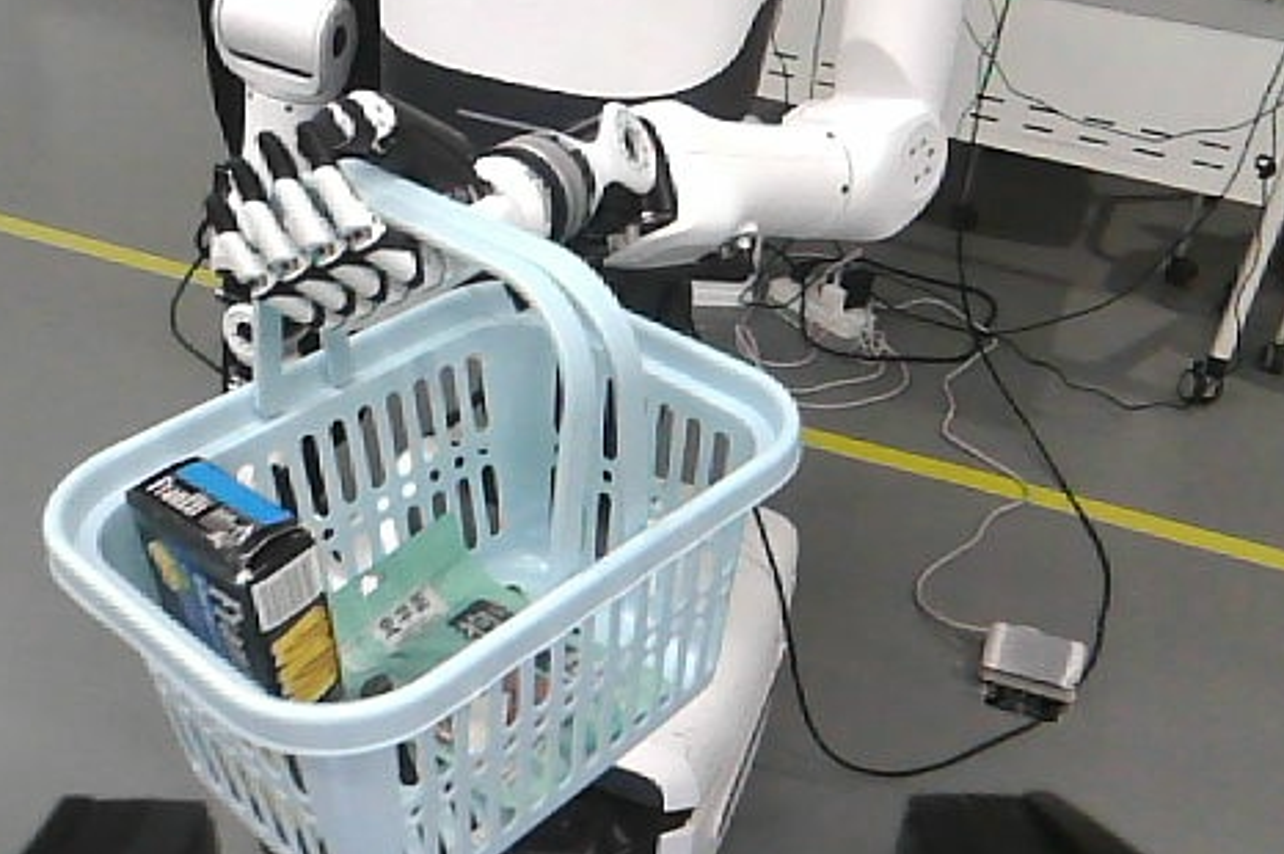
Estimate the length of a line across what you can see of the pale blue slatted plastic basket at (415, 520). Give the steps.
Actual size ≈ 26.1 cm
Endpoints: (257, 377), (650, 732)
Size in the image = √((650 - 257)² + (732 - 377)²) = 530 px
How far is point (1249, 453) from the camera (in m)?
2.316
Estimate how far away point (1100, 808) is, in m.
1.598
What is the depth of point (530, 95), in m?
0.923
